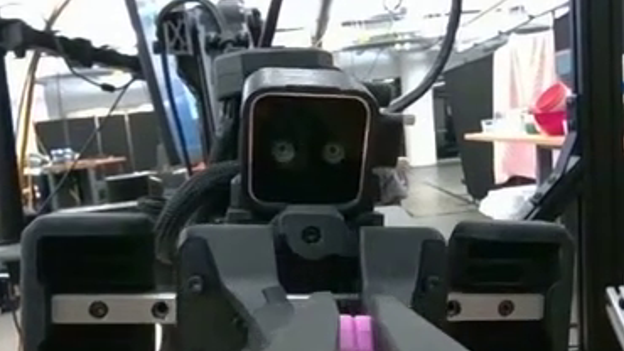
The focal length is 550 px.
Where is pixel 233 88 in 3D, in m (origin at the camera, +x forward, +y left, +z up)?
(0.252, 0.036, 0.039)

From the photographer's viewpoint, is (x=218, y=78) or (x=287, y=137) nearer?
(x=287, y=137)

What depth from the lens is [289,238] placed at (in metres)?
0.19

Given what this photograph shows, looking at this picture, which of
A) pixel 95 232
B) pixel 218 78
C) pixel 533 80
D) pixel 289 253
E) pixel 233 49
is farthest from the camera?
pixel 533 80

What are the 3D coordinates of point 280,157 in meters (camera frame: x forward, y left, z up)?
(0.204, 0.012, 0.006)

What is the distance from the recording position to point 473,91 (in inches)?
172.80

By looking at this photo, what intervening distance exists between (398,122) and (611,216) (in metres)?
0.41

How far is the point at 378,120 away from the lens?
0.20 metres

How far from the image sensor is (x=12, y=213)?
3.032 ft

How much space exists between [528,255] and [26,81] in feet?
3.35

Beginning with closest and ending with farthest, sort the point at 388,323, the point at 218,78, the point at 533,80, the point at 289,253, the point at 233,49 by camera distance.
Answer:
the point at 388,323 → the point at 289,253 → the point at 218,78 → the point at 233,49 → the point at 533,80

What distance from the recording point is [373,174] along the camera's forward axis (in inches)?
8.25

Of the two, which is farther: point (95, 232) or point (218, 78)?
point (218, 78)

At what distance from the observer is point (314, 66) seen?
24.0cm

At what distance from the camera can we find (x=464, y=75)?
14.845 feet

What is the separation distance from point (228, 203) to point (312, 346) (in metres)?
0.16

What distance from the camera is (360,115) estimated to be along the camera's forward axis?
20.2cm

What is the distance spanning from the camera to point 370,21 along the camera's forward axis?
504.7cm

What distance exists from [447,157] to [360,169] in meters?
5.06

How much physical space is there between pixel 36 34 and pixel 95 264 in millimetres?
903

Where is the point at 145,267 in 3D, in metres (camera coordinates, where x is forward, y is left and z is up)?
(0.184, 0.057, -0.031)

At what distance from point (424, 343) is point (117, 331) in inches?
5.37

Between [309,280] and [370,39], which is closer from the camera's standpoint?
[309,280]
